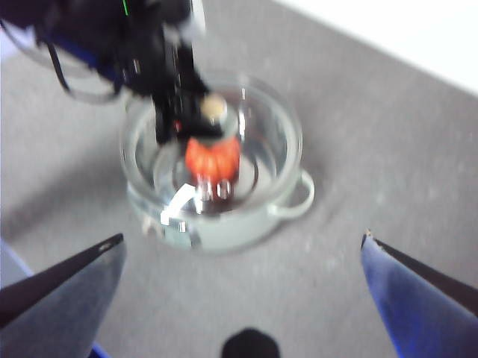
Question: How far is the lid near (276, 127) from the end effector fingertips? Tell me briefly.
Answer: Distance from the fingertips to the lid near (276, 127): 37 cm.

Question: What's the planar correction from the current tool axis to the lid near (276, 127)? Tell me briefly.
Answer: It's 5 cm to the right and 4 cm down.

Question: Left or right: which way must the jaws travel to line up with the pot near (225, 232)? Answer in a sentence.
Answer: In the photo, the pot near (225, 232) is found to the left of the gripper.

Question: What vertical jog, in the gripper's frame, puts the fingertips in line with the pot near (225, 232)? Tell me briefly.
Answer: It's 14 cm down in the gripper's frame.

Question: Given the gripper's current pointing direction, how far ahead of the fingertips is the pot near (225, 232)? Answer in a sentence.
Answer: Depth-wise, along the approach, the pot near (225, 232) lies in front of the fingers by 25 cm.

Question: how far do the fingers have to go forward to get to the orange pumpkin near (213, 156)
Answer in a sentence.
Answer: Projected onto the approach axis, the distance from the fingertips to the orange pumpkin near (213, 156) comes to 32 cm.

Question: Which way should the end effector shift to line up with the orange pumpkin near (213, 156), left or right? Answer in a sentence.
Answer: Horizontally, the orange pumpkin near (213, 156) is offset from the gripper to the left.

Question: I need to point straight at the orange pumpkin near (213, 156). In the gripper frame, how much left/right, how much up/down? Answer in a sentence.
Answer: It's 4 cm to the left and 7 cm down in the gripper's frame.

